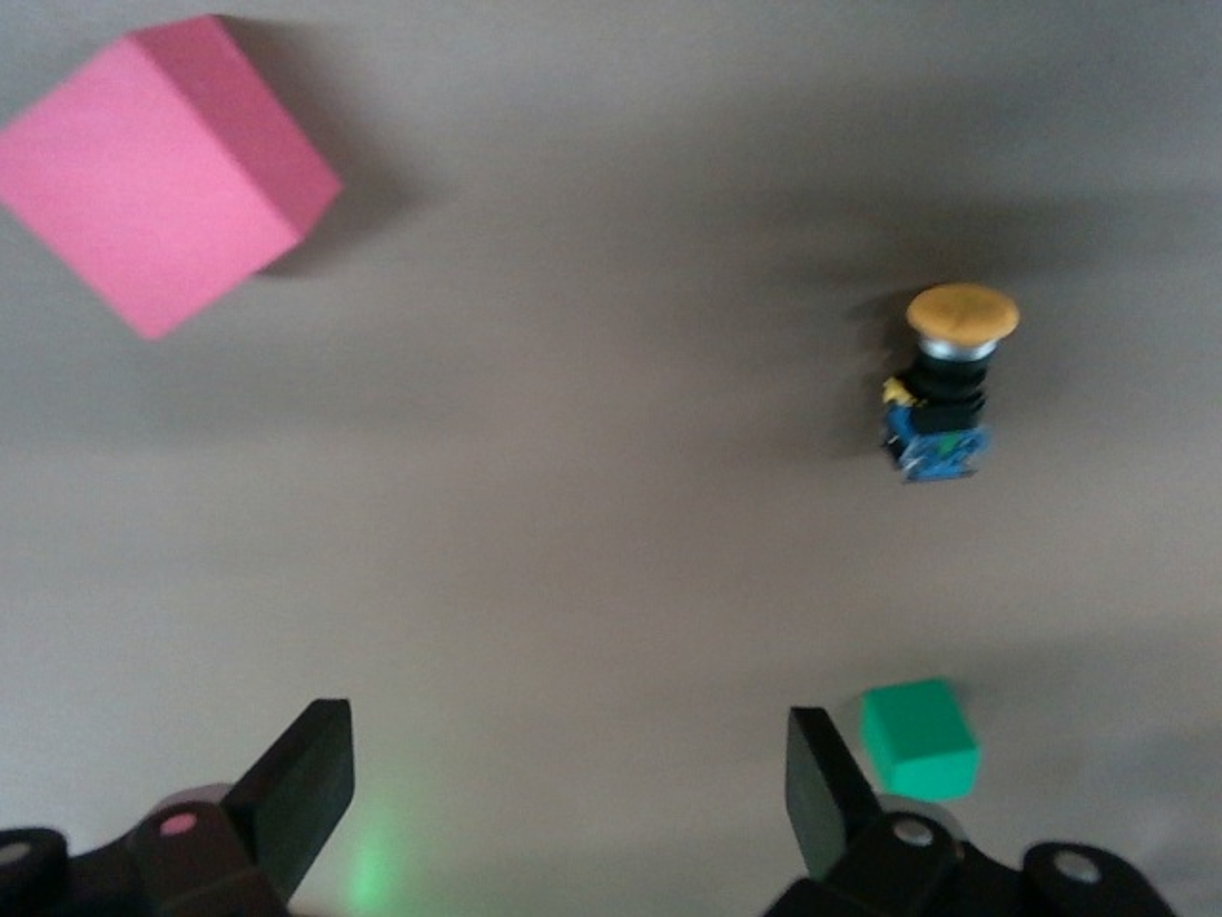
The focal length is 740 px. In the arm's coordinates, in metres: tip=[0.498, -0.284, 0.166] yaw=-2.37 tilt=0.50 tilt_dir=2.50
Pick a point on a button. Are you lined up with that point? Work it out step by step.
Button: at (949, 383)
Where the gripper would land: (553, 386)
Error right in the image ≈ 0.158 m
Error up in the image ≈ 0.006 m
Image right, in the arm's axes = (cos(yaw), sin(yaw)) = (cos(-2.37), sin(-2.37)) = (-0.717, -0.697)
Image up, in the arm's axes = (-sin(yaw), cos(yaw)) = (0.697, -0.717)
Move = error right × image right + error up × image up = 0.158 × (-0.717, -0.697) + 0.006 × (0.697, -0.717) = (-0.109, -0.114) m
New position = tip + move = (0.498, -0.284) + (-0.109, -0.114) = (0.389, -0.398) m
Distance to move = √((-0.109)² + (-0.114)²) = 0.158 m
Lined up (within 0.02 m)? 0.158 ≥ 0.02, so no
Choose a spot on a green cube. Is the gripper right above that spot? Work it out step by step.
Green cube: at (921, 738)
Where the gripper would land: (553, 386)
Error right in the image ≈ 0.196 m
Error up in the image ≈ -0.224 m
Image right, in the arm's axes = (cos(yaw), sin(yaw)) = (cos(-2.37), sin(-2.37)) = (-0.717, -0.697)
Image up, in the arm's axes = (-sin(yaw), cos(yaw)) = (0.697, -0.717)
Move = error right × image right + error up × image up = 0.196 × (-0.717, -0.697) + (-0.224) × (0.697, -0.717) = (-0.297, 0.024) m
New position = tip + move = (0.498, -0.284) + (-0.297, 0.024) = (0.201, -0.260) m
Distance to move = √((-0.297)² + 0.024²) = 0.298 m
Lined up (within 0.02 m)? 0.298 ≥ 0.02, so no
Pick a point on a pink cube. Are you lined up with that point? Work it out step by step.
Pink cube: at (165, 172)
Where the gripper would land: (553, 386)
Error right in the image ≈ -0.098 m
Error up in the image ≈ 0.102 m
Image right, in the arm's axes = (cos(yaw), sin(yaw)) = (cos(-2.37), sin(-2.37)) = (-0.717, -0.697)
Image up, in the arm's axes = (-sin(yaw), cos(yaw)) = (0.697, -0.717)
Move = error right × image right + error up × image up = -0.098 × (-0.717, -0.697) + 0.102 × (0.697, -0.717) = (0.141, -0.005) m
New position = tip + move = (0.498, -0.284) + (0.141, -0.005) = (0.639, -0.289) m
Distance to move = √(0.141² + (-0.005)²) = 0.141 m
Lined up (within 0.02 m)? 0.141 ≥ 0.02, so no
